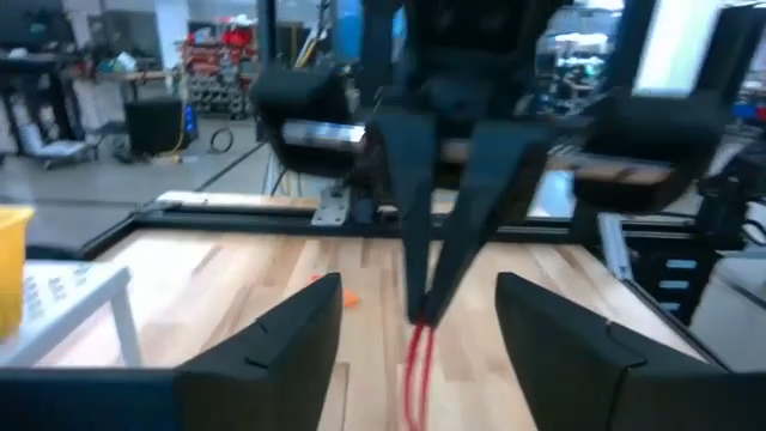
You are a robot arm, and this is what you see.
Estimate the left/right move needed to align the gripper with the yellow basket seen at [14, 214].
Lining my fingers up with the yellow basket seen at [14, 214] takes a sideways move of 18.1cm to the left.
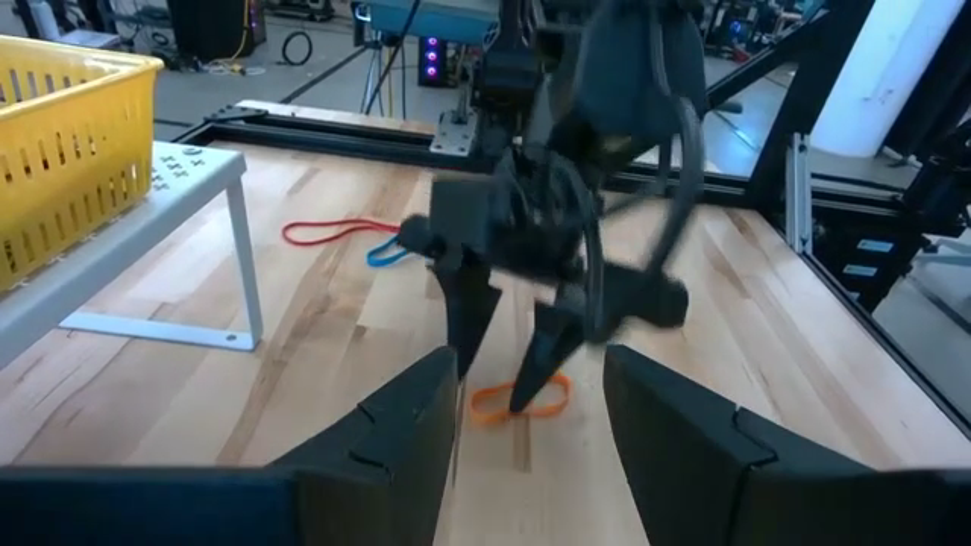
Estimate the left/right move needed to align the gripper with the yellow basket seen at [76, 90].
Lining my fingers up with the yellow basket seen at [76, 90] takes a sideways move of 15.1cm to the left.
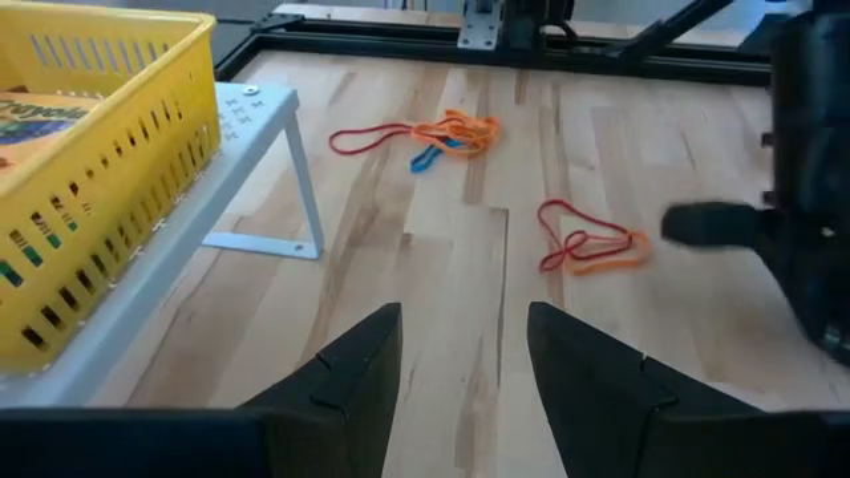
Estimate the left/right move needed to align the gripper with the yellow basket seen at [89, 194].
Lining my fingers up with the yellow basket seen at [89, 194] takes a sideways move of 11.3cm to the left.
